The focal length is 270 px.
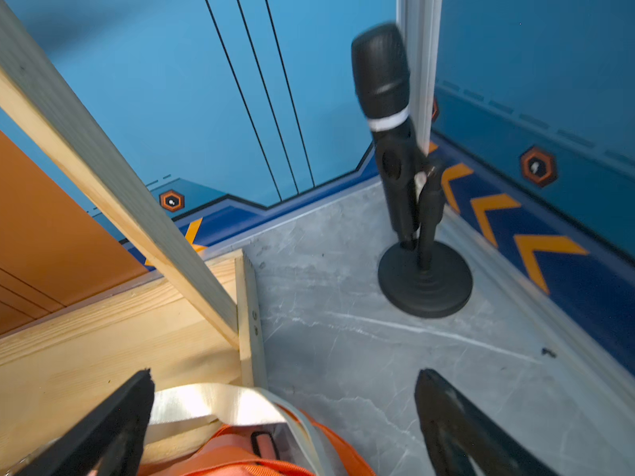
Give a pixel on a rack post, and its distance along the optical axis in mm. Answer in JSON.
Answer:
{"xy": [77, 143], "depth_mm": 153}

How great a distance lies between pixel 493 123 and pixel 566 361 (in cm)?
26.5

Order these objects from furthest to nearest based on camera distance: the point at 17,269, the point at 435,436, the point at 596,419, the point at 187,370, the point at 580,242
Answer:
the point at 17,269, the point at 187,370, the point at 580,242, the point at 596,419, the point at 435,436

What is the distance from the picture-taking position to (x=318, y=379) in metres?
0.334

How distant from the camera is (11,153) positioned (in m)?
0.327

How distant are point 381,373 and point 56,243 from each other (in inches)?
22.65

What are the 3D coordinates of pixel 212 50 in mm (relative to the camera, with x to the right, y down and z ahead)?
(-146, -241, 347)

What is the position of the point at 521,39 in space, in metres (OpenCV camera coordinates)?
(0.207, -0.191, 0.299)

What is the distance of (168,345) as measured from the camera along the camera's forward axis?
394 millimetres

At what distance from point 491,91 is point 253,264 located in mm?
410

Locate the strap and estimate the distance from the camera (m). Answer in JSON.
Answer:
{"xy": [208, 401], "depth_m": 0.268}

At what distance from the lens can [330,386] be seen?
32.7 cm

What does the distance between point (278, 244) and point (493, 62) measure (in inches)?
14.89

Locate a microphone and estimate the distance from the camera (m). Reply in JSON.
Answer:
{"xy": [403, 165], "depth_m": 0.269}

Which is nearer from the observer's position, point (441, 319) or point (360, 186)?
point (441, 319)

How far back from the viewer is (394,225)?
0.335 meters

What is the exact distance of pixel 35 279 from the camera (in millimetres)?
458

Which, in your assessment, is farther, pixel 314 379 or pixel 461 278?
pixel 461 278

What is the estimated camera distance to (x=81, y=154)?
6.07 inches

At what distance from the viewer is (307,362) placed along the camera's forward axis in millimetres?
349
